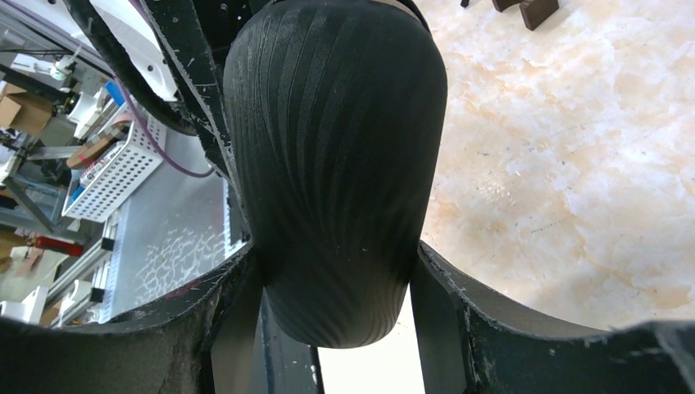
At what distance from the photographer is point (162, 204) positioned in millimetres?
703

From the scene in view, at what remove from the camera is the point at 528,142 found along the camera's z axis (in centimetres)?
30.3

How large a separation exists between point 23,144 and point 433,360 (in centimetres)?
331.7

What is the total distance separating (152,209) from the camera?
28.47 inches

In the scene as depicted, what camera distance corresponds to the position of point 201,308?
0.264ft

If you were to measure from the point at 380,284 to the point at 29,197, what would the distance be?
4.11 metres

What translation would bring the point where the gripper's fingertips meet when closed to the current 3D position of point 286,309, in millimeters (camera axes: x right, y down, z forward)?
(-20, 23, -9)

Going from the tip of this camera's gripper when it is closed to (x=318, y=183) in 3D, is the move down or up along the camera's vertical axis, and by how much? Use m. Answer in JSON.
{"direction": "up", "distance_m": 0.025}

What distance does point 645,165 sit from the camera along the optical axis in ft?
0.80

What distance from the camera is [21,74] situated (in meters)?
1.18

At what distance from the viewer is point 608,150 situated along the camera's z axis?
26.2 centimetres

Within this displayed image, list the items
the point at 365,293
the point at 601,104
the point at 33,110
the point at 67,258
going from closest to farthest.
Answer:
the point at 365,293, the point at 601,104, the point at 33,110, the point at 67,258

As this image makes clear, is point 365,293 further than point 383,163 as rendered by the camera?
Yes

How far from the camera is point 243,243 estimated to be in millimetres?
490

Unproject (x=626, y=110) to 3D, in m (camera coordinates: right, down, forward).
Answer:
(0.211, -0.067, 0.265)

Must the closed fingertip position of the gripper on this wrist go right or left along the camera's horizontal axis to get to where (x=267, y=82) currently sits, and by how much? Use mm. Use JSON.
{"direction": "left", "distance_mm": 17}

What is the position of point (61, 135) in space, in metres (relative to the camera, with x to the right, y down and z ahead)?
(-2.065, -0.464, 2.530)

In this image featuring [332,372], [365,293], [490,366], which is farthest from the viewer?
[332,372]

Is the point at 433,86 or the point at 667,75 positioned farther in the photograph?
the point at 667,75

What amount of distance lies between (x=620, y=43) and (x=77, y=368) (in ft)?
1.25

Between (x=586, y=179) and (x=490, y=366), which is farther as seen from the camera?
(x=586, y=179)

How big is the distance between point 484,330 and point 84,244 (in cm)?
421.4

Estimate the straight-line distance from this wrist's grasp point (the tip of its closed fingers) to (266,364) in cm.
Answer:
29.8

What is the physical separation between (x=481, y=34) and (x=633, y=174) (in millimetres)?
212

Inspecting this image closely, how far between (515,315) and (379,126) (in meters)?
0.06

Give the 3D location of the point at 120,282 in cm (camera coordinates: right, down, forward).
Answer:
(-44.9, 16.4, 69.2)

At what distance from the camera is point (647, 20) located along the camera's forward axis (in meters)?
0.28
